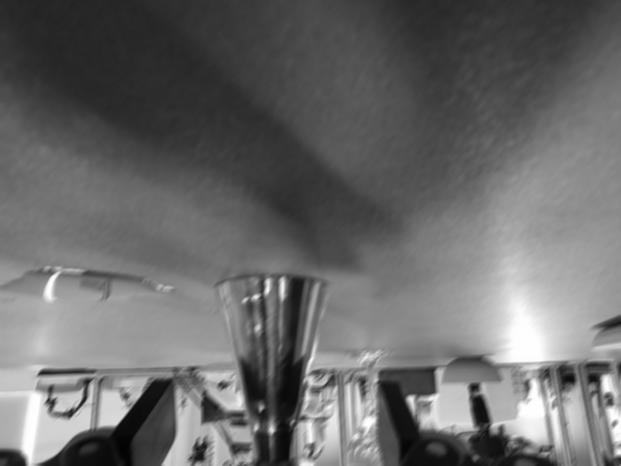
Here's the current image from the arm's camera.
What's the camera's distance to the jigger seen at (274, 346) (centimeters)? 13.9 centimetres
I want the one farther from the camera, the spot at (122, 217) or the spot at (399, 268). the spot at (399, 268)
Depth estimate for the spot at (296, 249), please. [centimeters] 11.2 centimetres
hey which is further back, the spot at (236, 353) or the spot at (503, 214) the spot at (236, 353)
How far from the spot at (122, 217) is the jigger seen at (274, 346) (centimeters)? 6.9 centimetres
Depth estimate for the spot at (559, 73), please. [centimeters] 5.0 centimetres
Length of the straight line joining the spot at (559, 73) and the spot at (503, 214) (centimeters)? 4.6 centimetres
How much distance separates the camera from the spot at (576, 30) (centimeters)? 4.4 centimetres
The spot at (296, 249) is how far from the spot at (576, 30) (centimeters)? 7.8 centimetres
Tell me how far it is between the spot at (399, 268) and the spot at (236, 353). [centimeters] 6.0 centimetres
